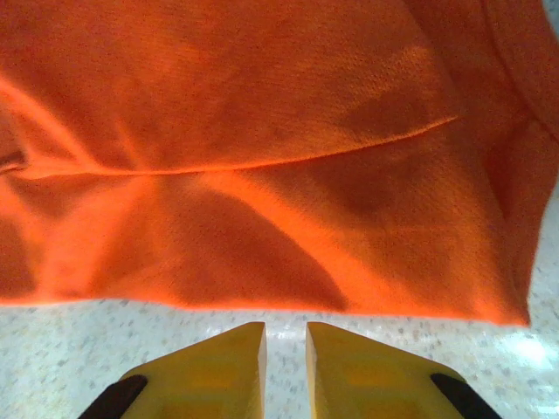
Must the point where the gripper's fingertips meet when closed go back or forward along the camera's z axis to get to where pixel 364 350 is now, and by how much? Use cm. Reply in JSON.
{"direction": "back", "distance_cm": 2.0}

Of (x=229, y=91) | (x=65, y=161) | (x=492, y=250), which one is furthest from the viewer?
(x=65, y=161)

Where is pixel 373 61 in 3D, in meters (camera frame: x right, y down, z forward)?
(0.028, -0.046, 0.104)

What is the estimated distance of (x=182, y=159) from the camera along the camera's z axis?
129 millimetres

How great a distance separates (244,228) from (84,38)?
0.10 meters

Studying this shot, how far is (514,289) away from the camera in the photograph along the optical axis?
0.10 metres

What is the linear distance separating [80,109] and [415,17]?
129 mm

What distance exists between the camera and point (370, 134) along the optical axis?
0.11m

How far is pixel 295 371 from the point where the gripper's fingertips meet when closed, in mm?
76

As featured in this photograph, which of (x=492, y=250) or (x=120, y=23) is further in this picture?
(x=120, y=23)

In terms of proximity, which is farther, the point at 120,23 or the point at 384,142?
the point at 120,23

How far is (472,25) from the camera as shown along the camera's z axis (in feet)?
0.35

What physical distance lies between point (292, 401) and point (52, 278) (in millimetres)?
138

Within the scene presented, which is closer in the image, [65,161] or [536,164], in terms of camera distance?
[536,164]

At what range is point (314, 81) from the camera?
0.360 feet

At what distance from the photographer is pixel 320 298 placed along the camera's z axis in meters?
0.13

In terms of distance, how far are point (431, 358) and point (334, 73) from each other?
0.12 meters

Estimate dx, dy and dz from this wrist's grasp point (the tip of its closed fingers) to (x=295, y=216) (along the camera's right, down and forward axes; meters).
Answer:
(0.004, -0.033, 0.024)

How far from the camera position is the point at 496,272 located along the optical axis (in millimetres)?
102

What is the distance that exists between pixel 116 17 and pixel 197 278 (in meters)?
0.10

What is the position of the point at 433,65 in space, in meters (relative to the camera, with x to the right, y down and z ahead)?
(0.045, -0.044, 0.100)

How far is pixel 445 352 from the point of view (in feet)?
0.45

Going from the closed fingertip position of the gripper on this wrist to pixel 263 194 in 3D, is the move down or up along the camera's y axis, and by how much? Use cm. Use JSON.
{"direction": "up", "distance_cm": 4.1}

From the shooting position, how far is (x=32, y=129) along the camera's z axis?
0.14 m

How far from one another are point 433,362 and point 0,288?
0.22 m

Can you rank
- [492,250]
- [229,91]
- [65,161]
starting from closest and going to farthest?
[492,250] → [229,91] → [65,161]

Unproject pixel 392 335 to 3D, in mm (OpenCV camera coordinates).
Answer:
(46, 51, 141)
